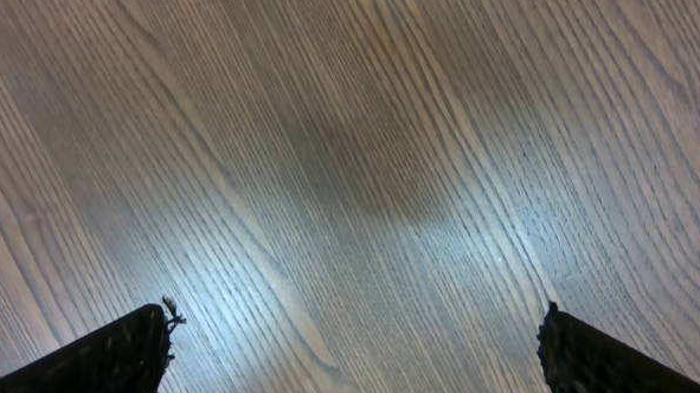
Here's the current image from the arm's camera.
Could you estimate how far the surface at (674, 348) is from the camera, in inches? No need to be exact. About 10in
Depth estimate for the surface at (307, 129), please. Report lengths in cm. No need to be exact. About 27cm
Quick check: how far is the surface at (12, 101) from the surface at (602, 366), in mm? About 389mm
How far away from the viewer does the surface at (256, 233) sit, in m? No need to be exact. About 0.28m
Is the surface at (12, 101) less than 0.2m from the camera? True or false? False
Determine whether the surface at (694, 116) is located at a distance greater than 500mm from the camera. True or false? False
